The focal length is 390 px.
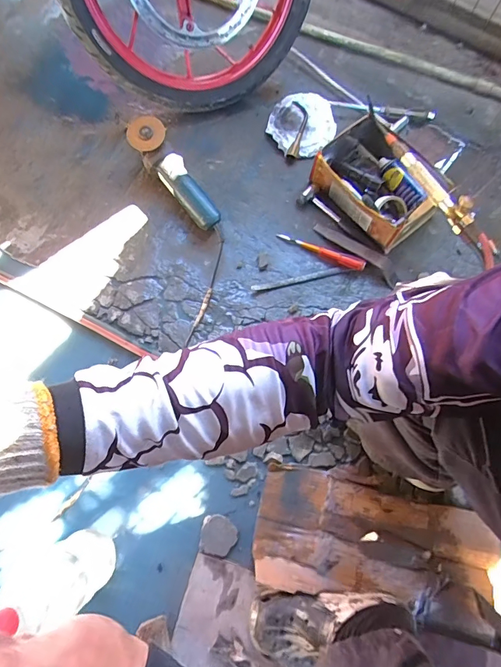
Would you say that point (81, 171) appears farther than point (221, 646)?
Yes

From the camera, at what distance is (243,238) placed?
2.880 ft

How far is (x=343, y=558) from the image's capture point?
695 millimetres

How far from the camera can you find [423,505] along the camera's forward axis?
2.373ft

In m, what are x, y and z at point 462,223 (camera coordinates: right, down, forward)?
(0.411, -0.214, 0.765)

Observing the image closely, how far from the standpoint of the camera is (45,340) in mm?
810

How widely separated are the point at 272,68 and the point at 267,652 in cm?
121.2

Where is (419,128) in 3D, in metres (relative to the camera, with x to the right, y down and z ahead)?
(0.450, -0.547, 1.041)

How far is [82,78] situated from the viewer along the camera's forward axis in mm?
1296

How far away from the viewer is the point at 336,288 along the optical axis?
853 millimetres

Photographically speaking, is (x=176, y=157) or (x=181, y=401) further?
(x=176, y=157)

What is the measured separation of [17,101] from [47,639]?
48.60 inches

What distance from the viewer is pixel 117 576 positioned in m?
0.684

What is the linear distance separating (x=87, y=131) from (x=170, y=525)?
0.909 m

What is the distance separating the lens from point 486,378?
24.5cm

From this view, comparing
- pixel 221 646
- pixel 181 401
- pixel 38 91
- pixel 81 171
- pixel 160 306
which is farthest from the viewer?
pixel 38 91

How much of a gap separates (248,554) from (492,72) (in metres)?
1.407

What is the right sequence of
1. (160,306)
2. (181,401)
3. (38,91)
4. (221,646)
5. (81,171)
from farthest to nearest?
(38,91)
(81,171)
(160,306)
(221,646)
(181,401)

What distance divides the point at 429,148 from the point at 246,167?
536 mm

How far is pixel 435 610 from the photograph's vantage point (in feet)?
2.257

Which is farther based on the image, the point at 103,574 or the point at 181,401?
the point at 103,574

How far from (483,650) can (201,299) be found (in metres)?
0.783

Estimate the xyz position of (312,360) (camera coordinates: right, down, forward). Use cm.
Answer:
(4.6, 2.0, 29.2)
